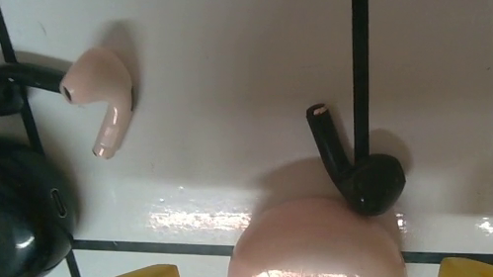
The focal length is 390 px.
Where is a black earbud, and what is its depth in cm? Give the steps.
Position in the image: (370, 184)
Endpoints: (314, 138), (396, 200)
Size in the image = sqrt((396 - 314)^2 + (200 - 138)^2) = 103 px
Real size ≈ 2.6 cm
Depth = focal length * real size / size in the image = 390 * 2.6 / 103 = 9.8 cm
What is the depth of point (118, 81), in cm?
10.3
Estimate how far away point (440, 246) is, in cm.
11.2
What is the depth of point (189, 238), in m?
0.124
